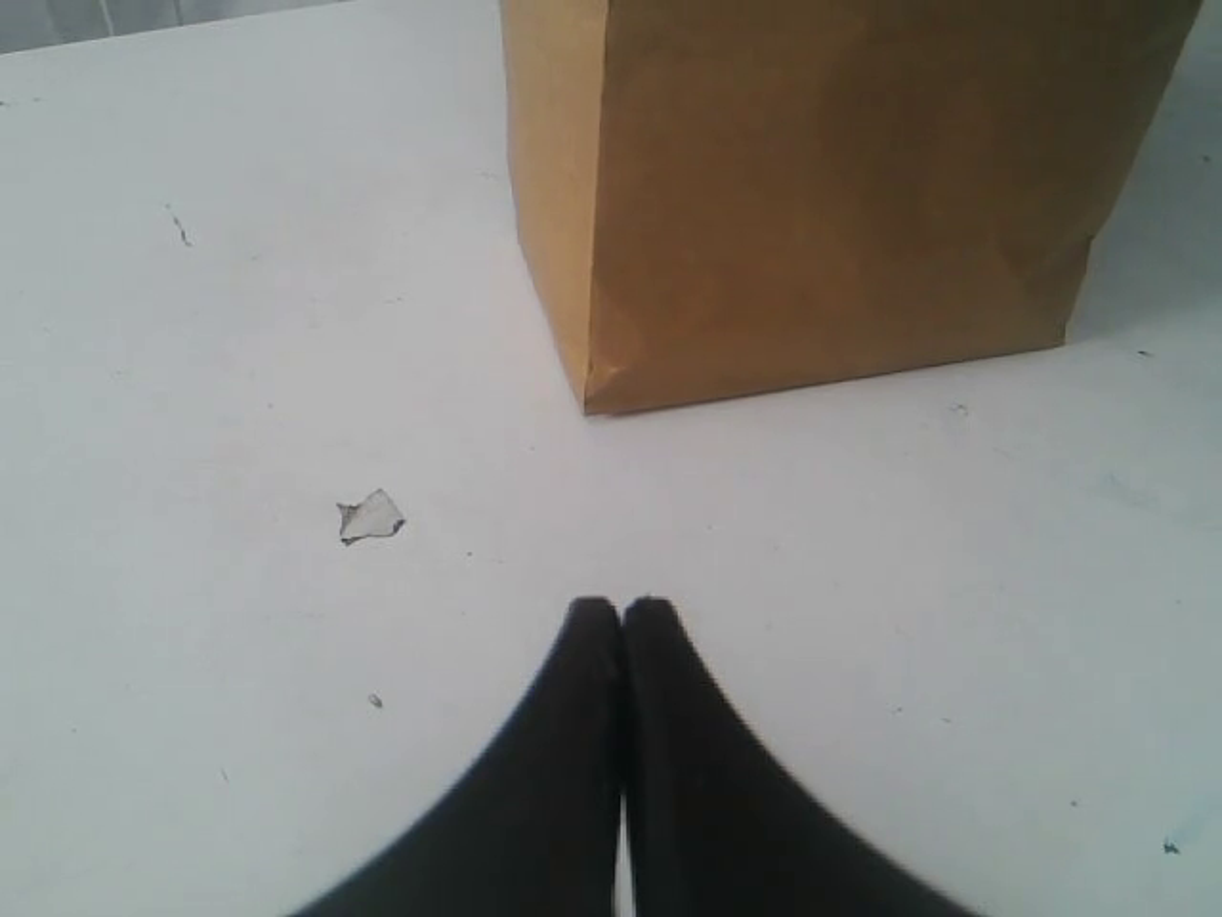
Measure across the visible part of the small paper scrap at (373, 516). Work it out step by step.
Physical span ≈ 1.9 cm
Edge pixels: (340, 527), (398, 508)
Apparent span = sqrt((398 - 340)^2 + (527 - 508)^2) = 61 px
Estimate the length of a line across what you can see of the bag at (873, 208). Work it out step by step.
Physical span ≈ 22.3 cm
Edge pixels: (518, 208), (1112, 208)
Apparent span = 1112 - 518 = 594 px
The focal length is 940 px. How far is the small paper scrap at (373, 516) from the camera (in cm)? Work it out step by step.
Depth = focal length * physical span / apparent span = 940 * 1.9 / 61 = 29.3 cm
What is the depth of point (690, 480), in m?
0.32
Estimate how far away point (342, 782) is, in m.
0.24
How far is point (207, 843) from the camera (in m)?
0.23
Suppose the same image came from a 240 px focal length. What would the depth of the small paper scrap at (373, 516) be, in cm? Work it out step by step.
Depth = focal length * physical span / apparent span = 240 * 1.9 / 61 = 7.5 cm
